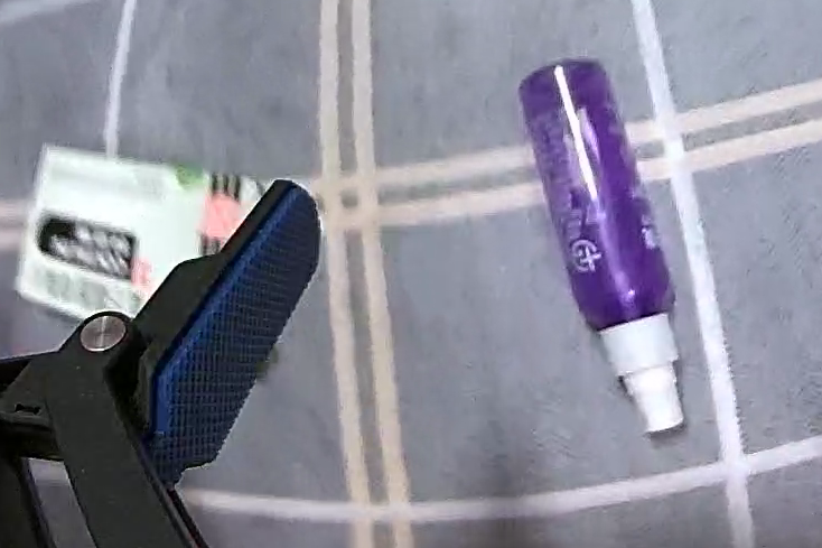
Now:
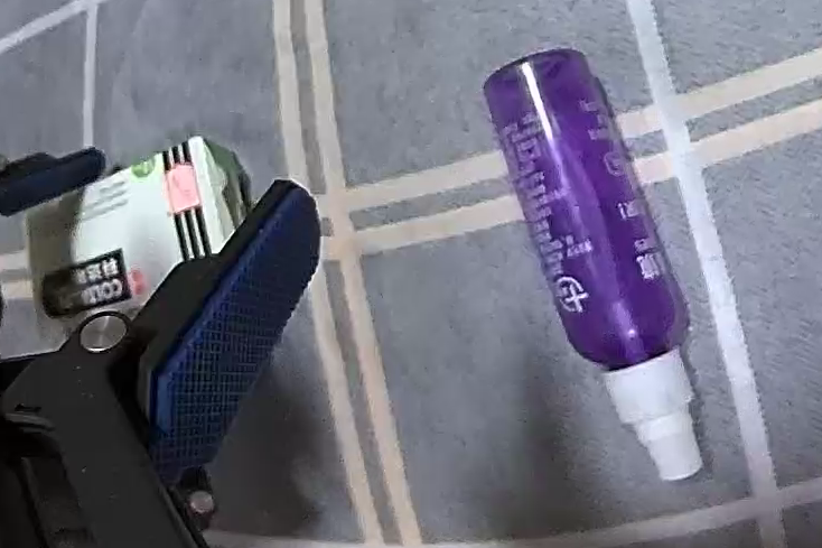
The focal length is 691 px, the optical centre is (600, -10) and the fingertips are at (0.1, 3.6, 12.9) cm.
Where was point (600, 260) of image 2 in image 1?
[610, 231]
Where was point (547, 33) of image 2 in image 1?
[569, 54]
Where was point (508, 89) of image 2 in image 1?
[540, 90]
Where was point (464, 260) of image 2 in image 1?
[480, 238]
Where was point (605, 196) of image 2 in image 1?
[616, 182]
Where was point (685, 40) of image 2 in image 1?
[685, 71]
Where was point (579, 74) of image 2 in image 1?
[601, 83]
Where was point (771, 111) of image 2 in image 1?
[751, 132]
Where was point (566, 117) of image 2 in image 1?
[589, 113]
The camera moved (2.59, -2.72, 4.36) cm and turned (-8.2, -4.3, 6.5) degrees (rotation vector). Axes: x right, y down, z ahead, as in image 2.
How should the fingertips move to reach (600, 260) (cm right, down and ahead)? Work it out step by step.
Match in image 1: (610, 231)
Lens distortion: small
With the camera's turn undone = (610, 231) rotated by (8.2, 4.3, -6.5) degrees = (682, 120)
Disparity in y = 120 - 260 = -140 px
Pixels from centre = 120 - (-10) = 130 px
Depth = (focal length * move down - pixels from centre * move ahead) / disparity = (691 * (-2.72) - 130 * 4.36) / (-140) = (-1879.52 - 566.8) / (-140) = -2446.32 / (-140) = 17.5 cm
Right of the camera: about 0.0 cm
Down from the camera: about 7.2 cm
Offset = (right, down, depth) - fingertips = (0.0, 7.2, 17.5) - (0.1, 3.6, 12.9) = (-0.1, 3.6, 4.6) cm
Between the fingers? no
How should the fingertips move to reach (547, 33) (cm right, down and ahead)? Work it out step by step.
Match in image 1: (569, 54)
Lens distortion: small
With the camera's turn undone = (569, 54) rotated by (8.2, 4.3, -6.5) degrees = (623, -45)
Disparity in y = -45 - 33 = -78 px
Pixels from centre = -45 - (-10) = -35 px
Depth = (focal length * move down - pixels from centre * move ahead) / disparity = (691 * (-2.72) - (-35) * 4.36) / (-78) = (-1879.52 - (-152.6)) / (-78) = -1726.92 / (-78) = 22.1 cm
Right of the camera = (x - centre x) * depth / focal length = (547 - 600) * 22.1 / 691 = -1.7 cm
Down from the camera = (y - centre y) * depth / focal length = (33 - (-10)) * 22.1 / 691 = 1.4 cm
Offset = (right, down, depth) - fingertips = (-1.7, 1.4, 22.1) - (0.1, 3.6, 12.9) = (-1.8, -2.2, 9.2) cm
Between the fingers? no
